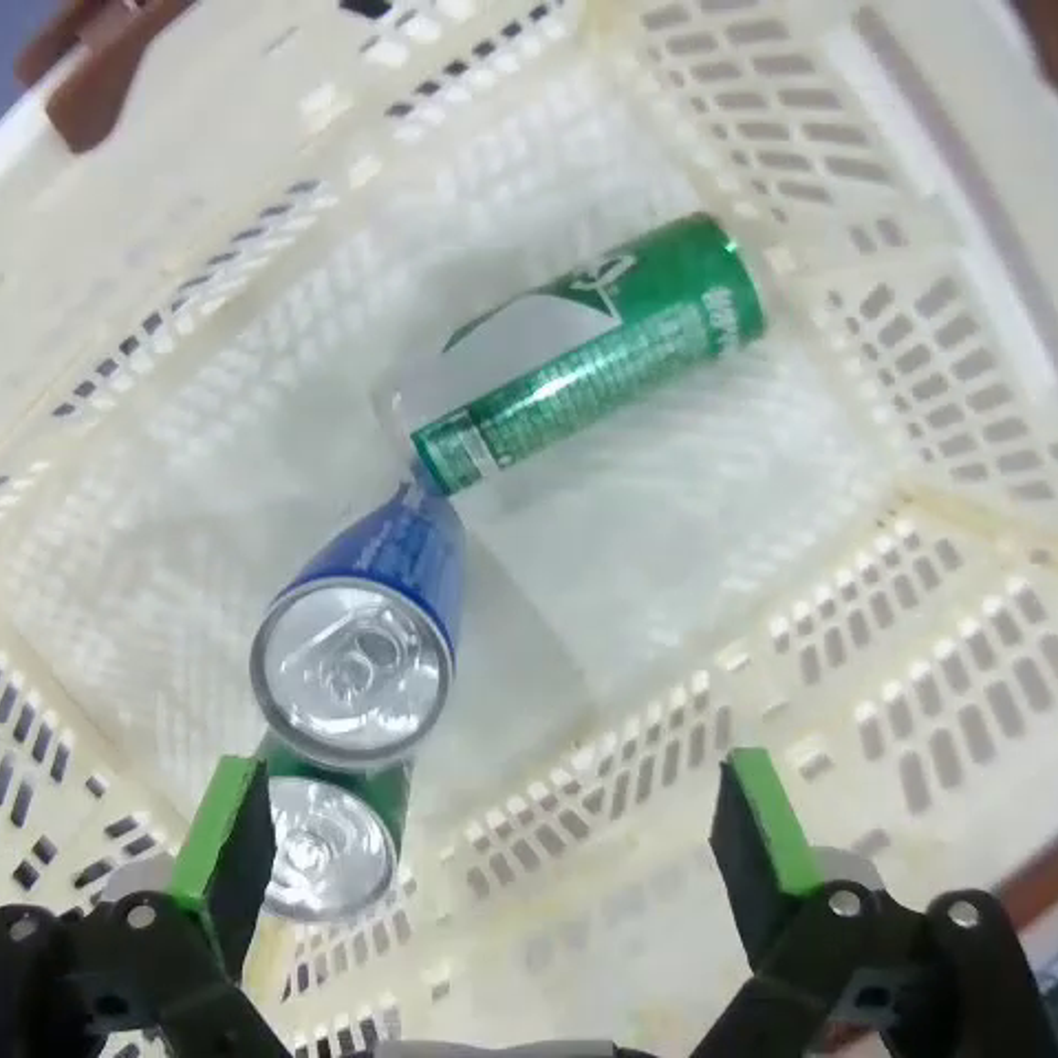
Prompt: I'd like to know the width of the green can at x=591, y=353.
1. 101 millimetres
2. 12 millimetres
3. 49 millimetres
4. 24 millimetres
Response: 3.

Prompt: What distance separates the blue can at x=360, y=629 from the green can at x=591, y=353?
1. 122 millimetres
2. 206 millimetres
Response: 1.

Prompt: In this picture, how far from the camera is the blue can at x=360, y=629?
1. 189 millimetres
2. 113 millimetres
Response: 1.

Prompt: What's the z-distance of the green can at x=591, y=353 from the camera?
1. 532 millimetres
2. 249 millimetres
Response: 2.

